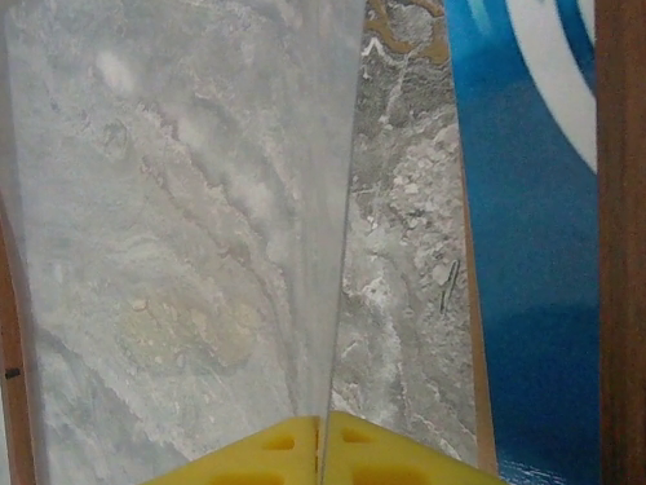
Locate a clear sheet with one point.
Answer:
[181,171]

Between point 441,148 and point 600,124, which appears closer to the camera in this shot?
point 600,124

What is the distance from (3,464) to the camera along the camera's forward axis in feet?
1.193

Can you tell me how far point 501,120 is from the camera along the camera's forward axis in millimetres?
90

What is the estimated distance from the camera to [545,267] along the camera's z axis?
8.6 centimetres

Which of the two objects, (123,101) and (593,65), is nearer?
(593,65)

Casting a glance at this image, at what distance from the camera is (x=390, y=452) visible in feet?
0.244

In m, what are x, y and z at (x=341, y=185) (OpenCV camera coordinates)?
(0.004, -0.013, 0.120)

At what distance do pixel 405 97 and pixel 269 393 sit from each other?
9.0 centimetres

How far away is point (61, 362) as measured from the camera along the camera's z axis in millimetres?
260

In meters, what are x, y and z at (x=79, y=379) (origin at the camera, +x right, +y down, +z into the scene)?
(-0.121, 0.068, 0.245)

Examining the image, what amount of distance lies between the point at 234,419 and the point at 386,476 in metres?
0.097

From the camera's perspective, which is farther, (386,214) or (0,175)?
(0,175)

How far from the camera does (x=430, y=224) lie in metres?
0.105

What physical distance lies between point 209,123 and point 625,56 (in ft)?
0.370

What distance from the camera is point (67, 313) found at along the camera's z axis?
24.7 centimetres

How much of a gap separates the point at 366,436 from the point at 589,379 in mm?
37

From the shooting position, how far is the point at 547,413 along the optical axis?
0.088 metres
